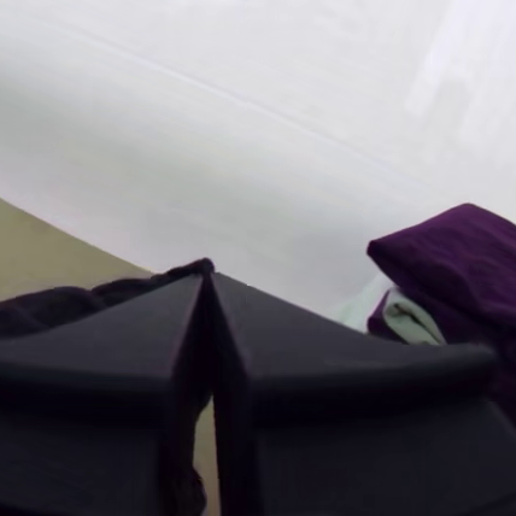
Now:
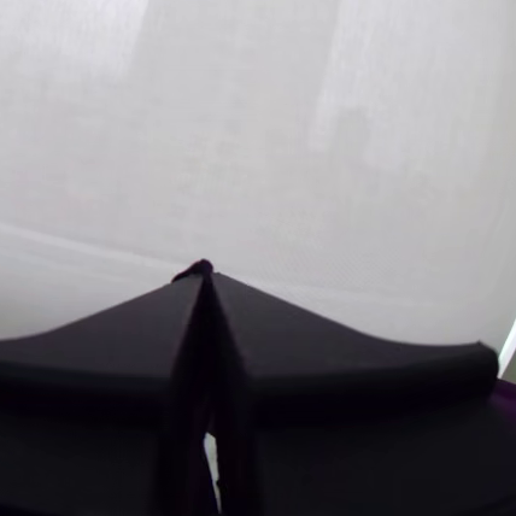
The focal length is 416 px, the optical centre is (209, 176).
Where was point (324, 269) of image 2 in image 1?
[465, 161]
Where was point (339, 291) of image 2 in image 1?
[472, 188]
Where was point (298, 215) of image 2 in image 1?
[454, 100]
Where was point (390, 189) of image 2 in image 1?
out of view
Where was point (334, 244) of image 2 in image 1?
[478, 139]
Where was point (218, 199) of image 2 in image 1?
[389, 64]
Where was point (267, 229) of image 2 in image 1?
[425, 105]
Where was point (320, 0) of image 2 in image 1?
out of view
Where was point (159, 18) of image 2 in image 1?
out of view
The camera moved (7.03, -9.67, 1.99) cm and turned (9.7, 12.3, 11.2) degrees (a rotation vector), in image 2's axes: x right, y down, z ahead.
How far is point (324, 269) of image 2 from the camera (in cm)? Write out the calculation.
Match in image 1: (465, 161)
Lens distortion: too large to triangulate
Estimated depth: about 45.5 cm
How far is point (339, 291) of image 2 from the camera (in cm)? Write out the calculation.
Match in image 1: (472, 188)
Lens distortion: too large to triangulate
Estimated depth: about 46.3 cm
